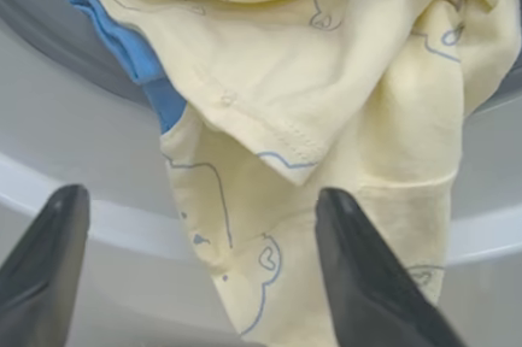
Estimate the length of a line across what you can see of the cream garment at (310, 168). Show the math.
Physical size ≈ 13.7 cm
Edges: (185, 228), (500, 80)
Apparent size = sqrt((500 - 185)^2 + (228 - 80)^2) = 348 px
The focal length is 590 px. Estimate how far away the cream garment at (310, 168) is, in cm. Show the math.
Distance from the camera = focal length * physical size / apparent size = 590 * 13.7 / 348 = 23.2 cm
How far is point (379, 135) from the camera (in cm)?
22.8
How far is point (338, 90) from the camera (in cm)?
21.0
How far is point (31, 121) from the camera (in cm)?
26.4
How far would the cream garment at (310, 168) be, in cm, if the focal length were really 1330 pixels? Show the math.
Distance from the camera = focal length * physical size / apparent size = 1330 * 13.7 / 348 = 52.4 cm
